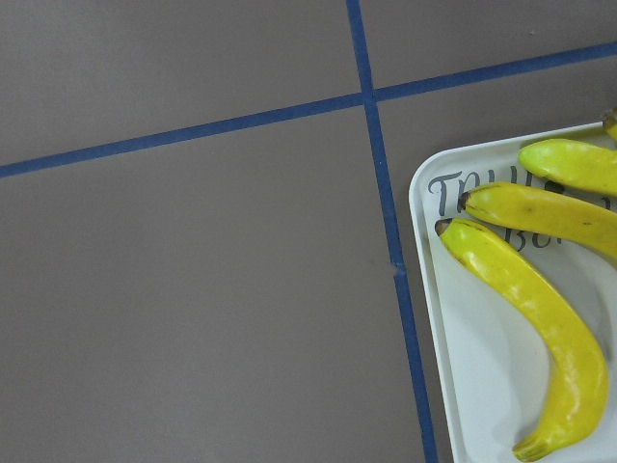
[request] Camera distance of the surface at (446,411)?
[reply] About 0.340 metres from the camera.
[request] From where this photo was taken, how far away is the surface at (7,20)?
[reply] Somewhere near 0.374 metres.
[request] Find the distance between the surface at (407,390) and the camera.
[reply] 0.353 metres or so.
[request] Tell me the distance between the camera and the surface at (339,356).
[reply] Roughly 0.358 metres.
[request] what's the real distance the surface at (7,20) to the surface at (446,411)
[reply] Somewhere around 0.478 metres.
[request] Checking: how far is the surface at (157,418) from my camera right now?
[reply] Roughly 0.375 metres from the viewpoint.
